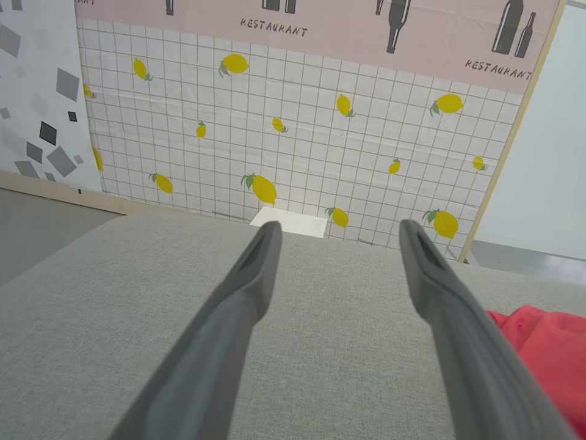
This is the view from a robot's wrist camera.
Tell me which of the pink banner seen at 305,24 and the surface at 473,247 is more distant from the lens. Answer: surface at 473,247
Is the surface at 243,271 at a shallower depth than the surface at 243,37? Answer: yes
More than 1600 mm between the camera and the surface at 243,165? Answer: no
